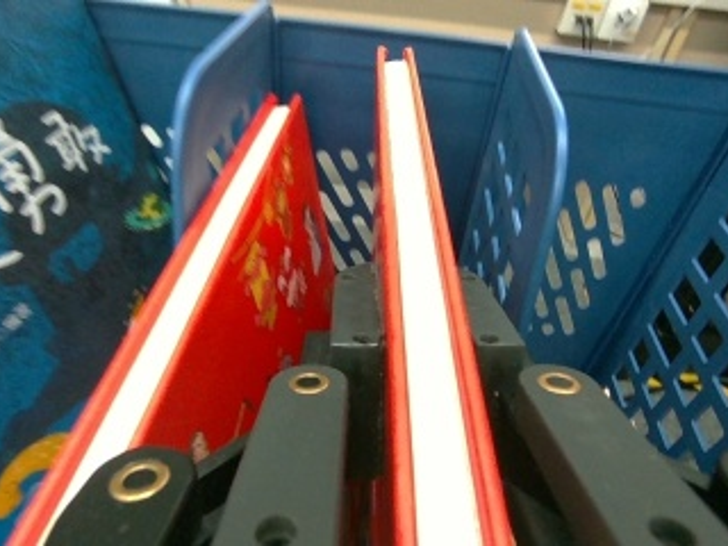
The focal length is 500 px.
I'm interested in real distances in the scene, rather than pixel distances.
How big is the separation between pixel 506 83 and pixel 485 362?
0.394 ft

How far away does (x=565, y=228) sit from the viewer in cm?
20.6

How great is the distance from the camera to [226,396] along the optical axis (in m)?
0.090

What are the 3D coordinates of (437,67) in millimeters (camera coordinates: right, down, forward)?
(25, -71, 170)

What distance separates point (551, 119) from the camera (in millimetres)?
110

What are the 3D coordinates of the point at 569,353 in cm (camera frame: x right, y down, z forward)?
(10.6, 4.2, 25.4)

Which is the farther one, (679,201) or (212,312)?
(679,201)

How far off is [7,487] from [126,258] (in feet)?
0.274

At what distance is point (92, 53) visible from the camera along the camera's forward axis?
170 millimetres

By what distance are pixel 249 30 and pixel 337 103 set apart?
48 millimetres

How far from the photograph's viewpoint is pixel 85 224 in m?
0.168

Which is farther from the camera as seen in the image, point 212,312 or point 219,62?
point 219,62

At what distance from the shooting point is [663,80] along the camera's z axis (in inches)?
6.40

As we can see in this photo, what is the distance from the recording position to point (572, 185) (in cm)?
19.2

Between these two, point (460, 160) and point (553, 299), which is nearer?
point (460, 160)

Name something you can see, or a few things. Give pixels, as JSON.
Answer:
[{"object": "thin red book", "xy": [426, 228]}]

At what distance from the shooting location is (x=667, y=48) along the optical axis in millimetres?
1141
